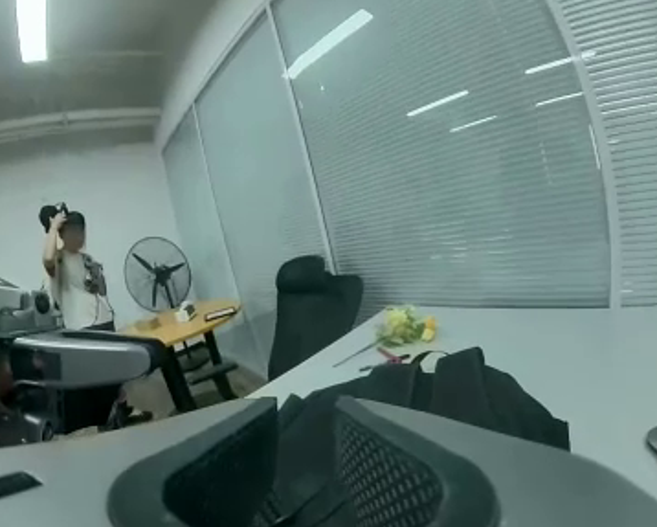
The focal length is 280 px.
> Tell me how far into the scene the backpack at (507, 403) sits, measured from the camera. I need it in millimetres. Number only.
344
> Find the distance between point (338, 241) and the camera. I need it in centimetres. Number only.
131.7
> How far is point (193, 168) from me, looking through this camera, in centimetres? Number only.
222.4
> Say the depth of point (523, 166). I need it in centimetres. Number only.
72.8
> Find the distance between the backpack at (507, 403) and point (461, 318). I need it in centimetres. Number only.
55.9
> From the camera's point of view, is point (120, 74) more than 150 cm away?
Yes.
